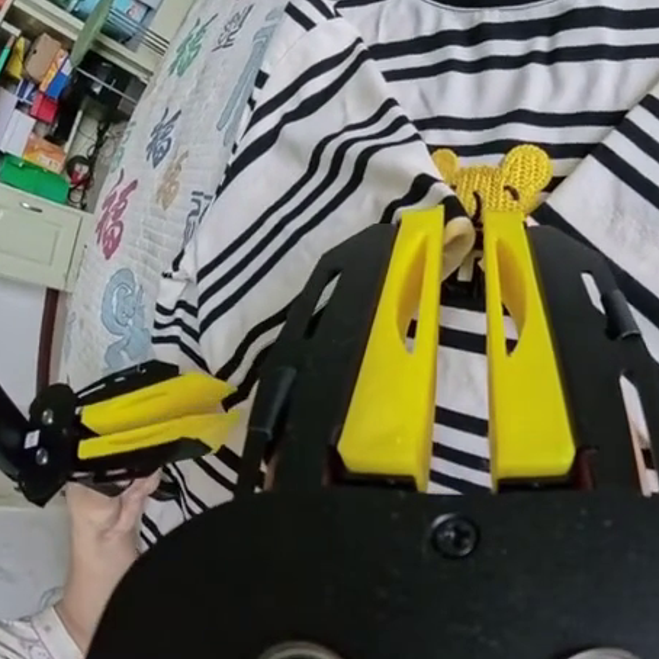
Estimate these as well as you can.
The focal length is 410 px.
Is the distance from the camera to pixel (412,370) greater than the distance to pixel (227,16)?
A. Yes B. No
B. No
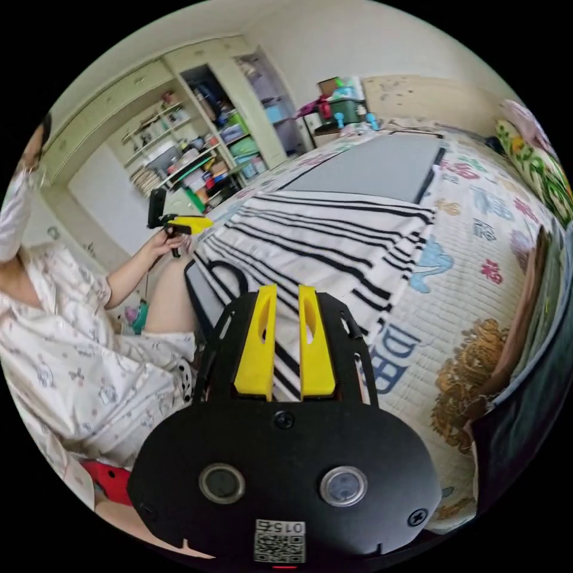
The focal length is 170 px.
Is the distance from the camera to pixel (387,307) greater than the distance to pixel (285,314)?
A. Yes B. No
B. No
